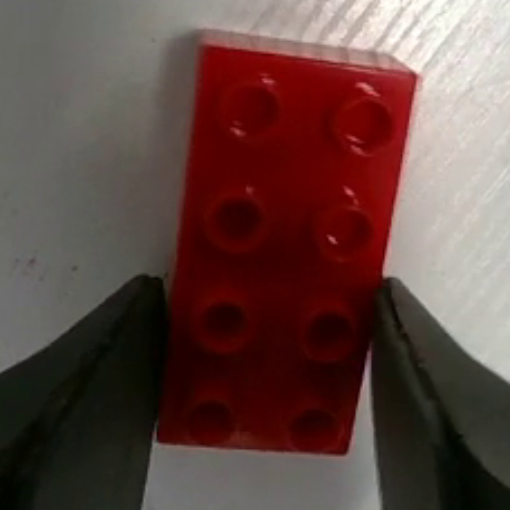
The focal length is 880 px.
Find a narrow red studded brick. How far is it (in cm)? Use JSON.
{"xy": [298, 126], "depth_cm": 13.0}
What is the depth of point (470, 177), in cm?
15.2
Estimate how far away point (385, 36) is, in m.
0.143
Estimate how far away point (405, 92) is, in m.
0.131
